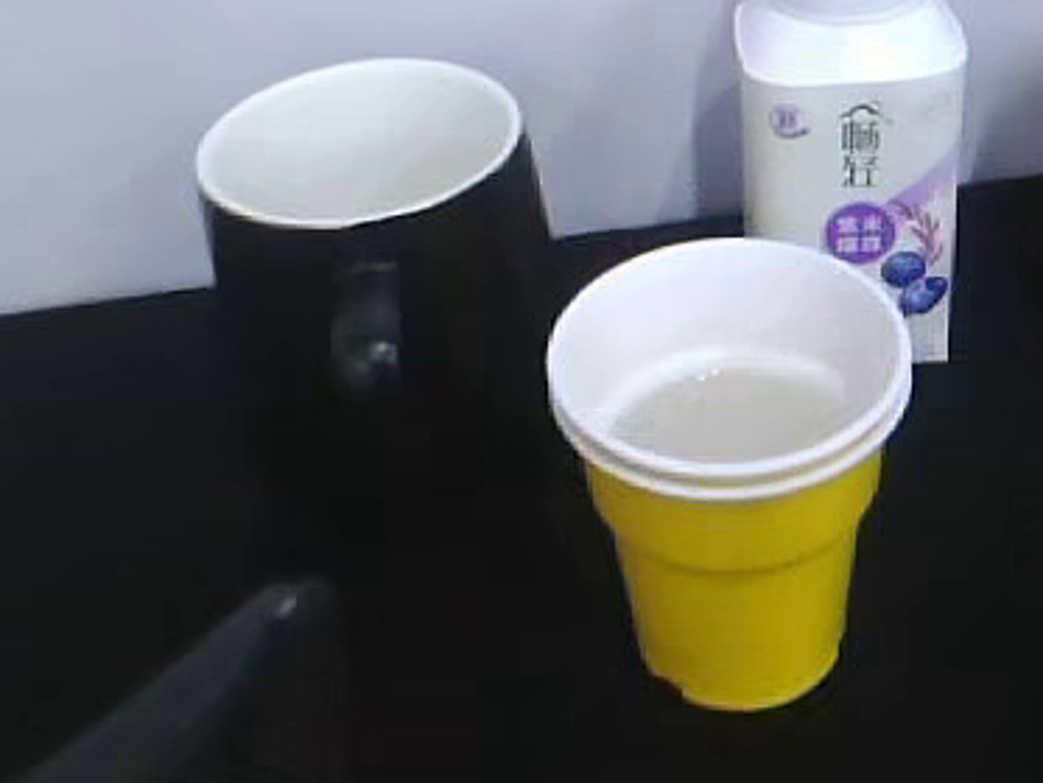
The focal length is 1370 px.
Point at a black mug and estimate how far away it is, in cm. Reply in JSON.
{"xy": [378, 230], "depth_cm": 31.4}
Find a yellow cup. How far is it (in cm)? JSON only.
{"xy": [731, 532], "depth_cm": 25.5}
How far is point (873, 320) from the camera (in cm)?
27.7
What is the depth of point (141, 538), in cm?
35.0
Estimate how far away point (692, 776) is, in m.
0.28
